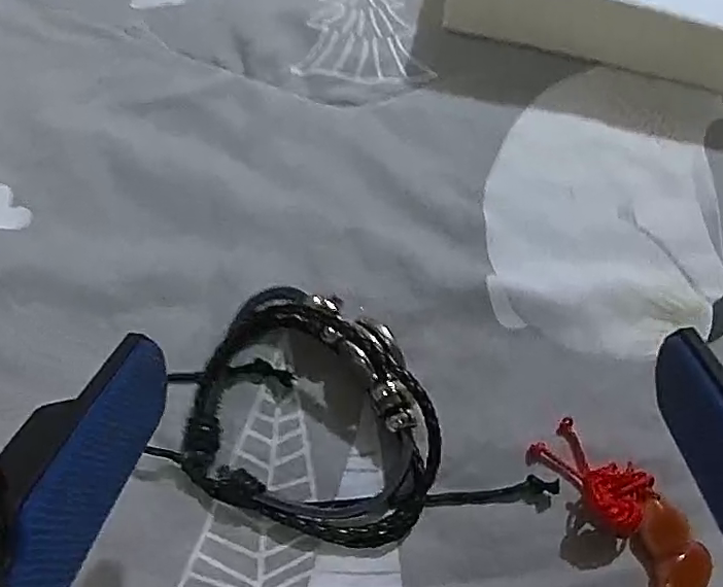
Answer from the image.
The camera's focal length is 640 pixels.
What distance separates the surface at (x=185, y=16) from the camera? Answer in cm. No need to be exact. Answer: 24cm
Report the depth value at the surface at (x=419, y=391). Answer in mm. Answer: 168mm
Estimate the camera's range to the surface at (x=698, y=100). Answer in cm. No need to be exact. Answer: 23cm
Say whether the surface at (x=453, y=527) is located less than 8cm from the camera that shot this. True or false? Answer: false
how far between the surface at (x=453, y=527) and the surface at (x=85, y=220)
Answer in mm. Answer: 146mm
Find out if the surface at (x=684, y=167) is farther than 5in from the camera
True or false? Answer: true
